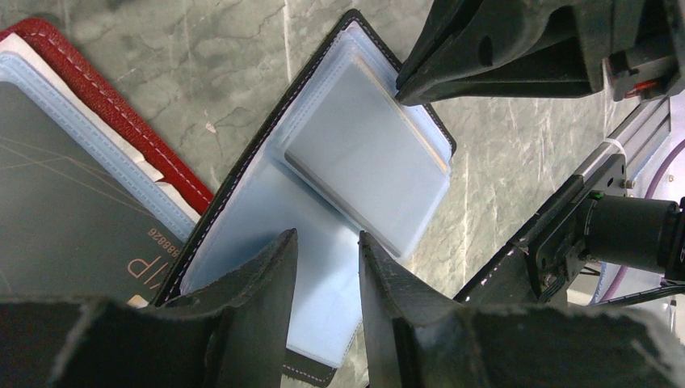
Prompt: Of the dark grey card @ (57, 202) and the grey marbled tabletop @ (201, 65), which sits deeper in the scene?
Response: The grey marbled tabletop, by depth.

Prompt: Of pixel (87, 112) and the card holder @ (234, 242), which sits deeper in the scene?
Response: The card holder @ (234, 242), by depth.

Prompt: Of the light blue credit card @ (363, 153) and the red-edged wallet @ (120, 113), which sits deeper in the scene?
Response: The light blue credit card, by depth.

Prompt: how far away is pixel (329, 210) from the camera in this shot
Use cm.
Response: Around 16.5 centimeters.

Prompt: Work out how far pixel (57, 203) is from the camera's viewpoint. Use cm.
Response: Looks like 10.3 centimeters.

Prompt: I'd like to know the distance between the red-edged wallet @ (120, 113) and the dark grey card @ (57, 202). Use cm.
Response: Roughly 3.3 centimeters.

